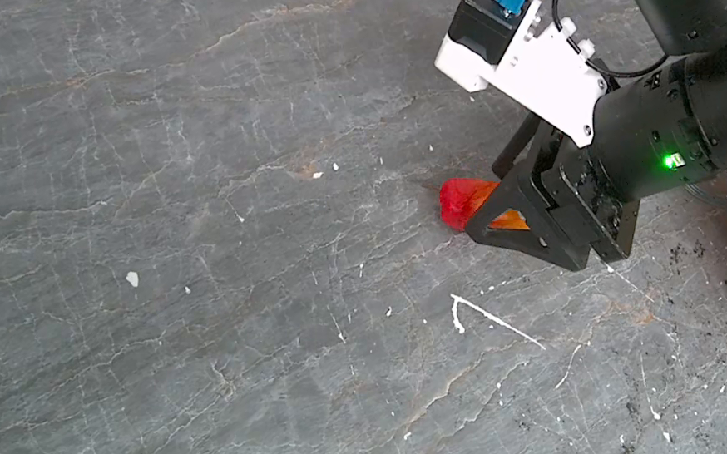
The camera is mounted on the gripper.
- true distance the point at 309,135 to the point at 47,174: 17.1 cm
- the point at 47,174 camera range: 41.4 cm
- measured depth of the point at 249,50: 46.2 cm
